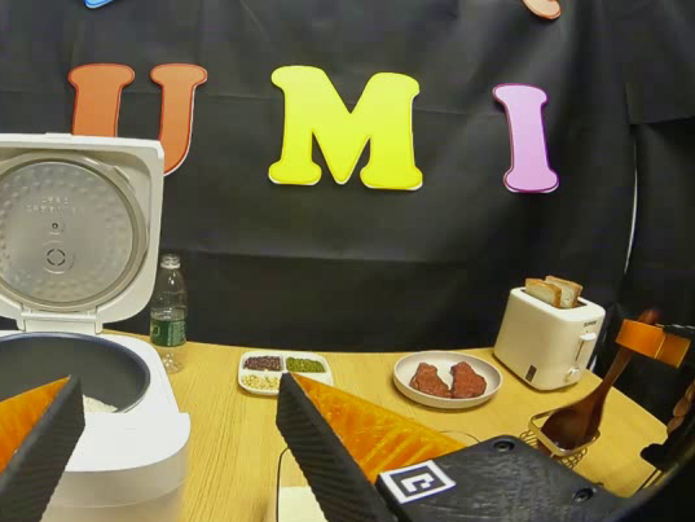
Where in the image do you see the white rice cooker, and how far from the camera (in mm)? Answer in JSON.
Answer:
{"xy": [123, 485], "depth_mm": 206}

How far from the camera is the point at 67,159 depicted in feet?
1.055

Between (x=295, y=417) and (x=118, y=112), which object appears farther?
(x=118, y=112)

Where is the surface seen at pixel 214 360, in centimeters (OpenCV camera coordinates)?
(-23.6, 21.8, 72.9)

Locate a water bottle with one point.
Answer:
[170,315]

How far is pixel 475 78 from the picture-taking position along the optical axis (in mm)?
880

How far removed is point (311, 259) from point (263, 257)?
0.339ft

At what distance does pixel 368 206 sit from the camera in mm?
898

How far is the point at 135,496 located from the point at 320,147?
79.7 cm

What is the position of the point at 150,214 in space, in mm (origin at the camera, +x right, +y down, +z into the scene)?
(-210, -55, 405)

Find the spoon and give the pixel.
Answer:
(586, 403)

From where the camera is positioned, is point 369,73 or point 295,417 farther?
point 369,73

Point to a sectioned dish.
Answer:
(282, 368)

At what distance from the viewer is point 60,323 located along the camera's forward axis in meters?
0.395

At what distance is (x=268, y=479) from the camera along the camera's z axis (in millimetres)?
427

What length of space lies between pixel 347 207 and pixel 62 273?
61.7 centimetres

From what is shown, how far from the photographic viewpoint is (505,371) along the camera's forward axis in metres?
0.763

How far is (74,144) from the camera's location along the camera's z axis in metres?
0.316

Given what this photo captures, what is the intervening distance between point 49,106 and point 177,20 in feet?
1.249

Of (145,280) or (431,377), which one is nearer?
(145,280)

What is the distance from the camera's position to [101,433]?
222 millimetres
